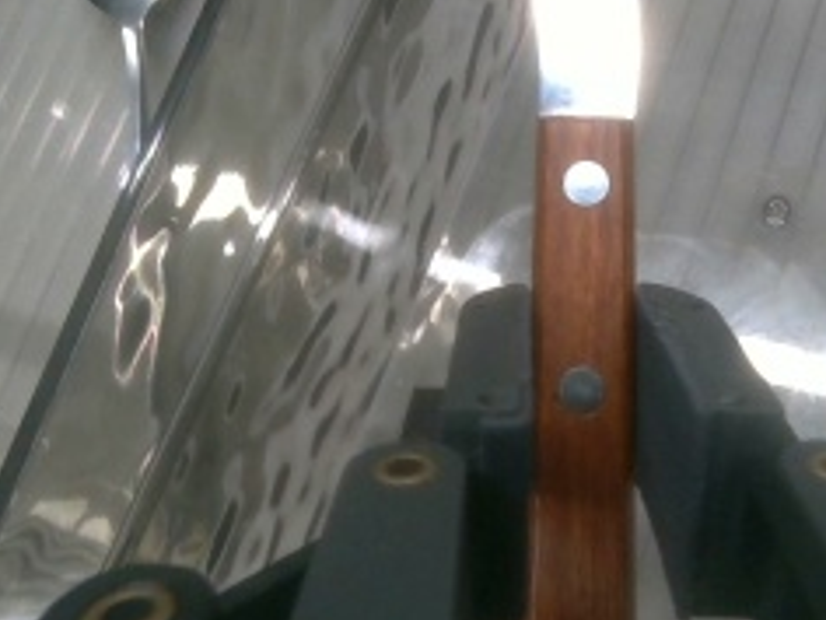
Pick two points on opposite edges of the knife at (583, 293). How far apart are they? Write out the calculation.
Actual size ≈ 1.1 cm
Edge pixels: (537, 293), (632, 294)
Size in pixels = √((632 − 537)² + (294 − 293)²) = 95 px
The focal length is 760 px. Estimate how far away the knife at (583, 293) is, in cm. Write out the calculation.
Distance = focal length × actual size / size in pixels = 760 × 1.1 / 95 = 8.8 cm
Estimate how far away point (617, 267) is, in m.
0.089
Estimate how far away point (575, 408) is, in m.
0.089
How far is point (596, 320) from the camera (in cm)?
8.9
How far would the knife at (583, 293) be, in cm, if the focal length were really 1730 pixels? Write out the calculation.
Distance = focal length × actual size / size in pixels = 1730 × 1.1 / 95 = 20.0 cm
